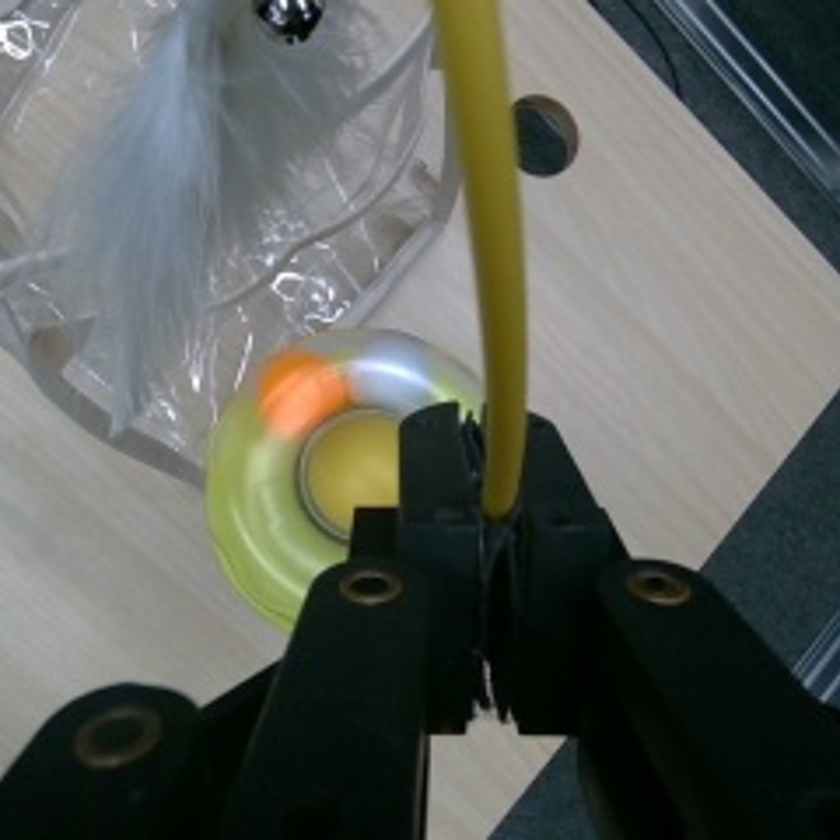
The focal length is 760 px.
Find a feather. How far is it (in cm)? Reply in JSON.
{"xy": [232, 113], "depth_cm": 40.7}
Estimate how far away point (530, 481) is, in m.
0.089
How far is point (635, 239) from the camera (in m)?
0.461
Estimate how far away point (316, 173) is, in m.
0.422
